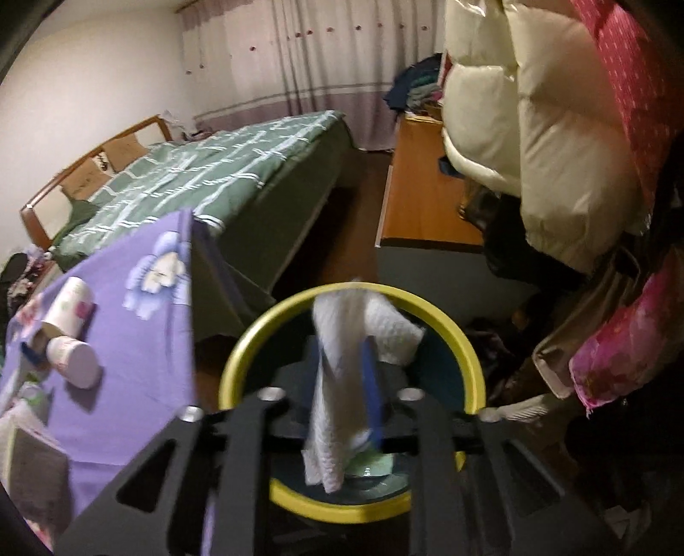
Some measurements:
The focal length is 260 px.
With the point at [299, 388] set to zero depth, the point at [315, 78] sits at 211.4 cm.
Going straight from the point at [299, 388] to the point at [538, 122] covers 22.3 cm.
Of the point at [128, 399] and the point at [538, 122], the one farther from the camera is the point at [128, 399].
